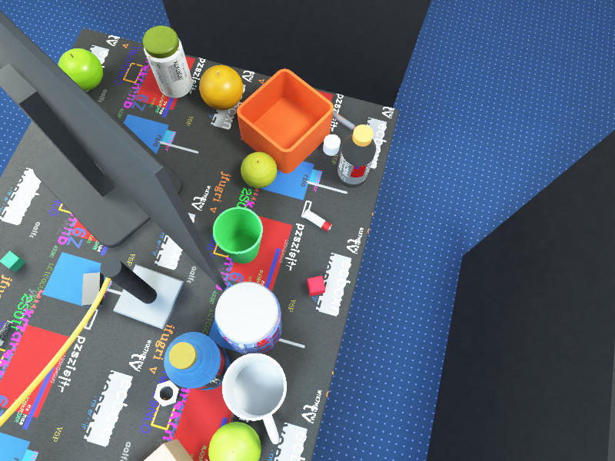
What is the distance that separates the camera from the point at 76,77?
0.839 metres

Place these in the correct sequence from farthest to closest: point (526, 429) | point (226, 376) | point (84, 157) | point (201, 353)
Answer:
point (526, 429) → point (84, 157) → point (226, 376) → point (201, 353)

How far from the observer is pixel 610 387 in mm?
640

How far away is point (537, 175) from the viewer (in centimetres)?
162.4

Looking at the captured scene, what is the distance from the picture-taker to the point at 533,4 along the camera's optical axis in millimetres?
1873

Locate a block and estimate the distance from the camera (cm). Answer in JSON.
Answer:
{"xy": [316, 285], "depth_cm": 76.1}

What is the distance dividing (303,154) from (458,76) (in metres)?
1.147

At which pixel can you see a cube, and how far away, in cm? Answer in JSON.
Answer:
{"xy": [12, 261], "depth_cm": 75.8}

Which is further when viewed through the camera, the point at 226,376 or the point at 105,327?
the point at 105,327

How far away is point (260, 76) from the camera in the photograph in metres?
0.916

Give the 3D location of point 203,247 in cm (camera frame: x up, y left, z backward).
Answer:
(-1.8, 11.0, -51.1)

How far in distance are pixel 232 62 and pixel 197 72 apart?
52.9cm

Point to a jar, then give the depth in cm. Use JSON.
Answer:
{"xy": [249, 318], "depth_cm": 61.3}

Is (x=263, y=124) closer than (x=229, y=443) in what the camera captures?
No

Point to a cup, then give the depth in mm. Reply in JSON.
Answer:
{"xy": [238, 233], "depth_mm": 798}

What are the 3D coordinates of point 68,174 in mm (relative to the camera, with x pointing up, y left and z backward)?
(95, 408, -823)

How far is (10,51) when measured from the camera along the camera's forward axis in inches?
18.43

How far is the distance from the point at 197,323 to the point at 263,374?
0.429 feet

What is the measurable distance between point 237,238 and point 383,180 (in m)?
0.894

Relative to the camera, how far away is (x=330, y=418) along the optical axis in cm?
134.5

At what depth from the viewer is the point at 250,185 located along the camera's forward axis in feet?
2.677
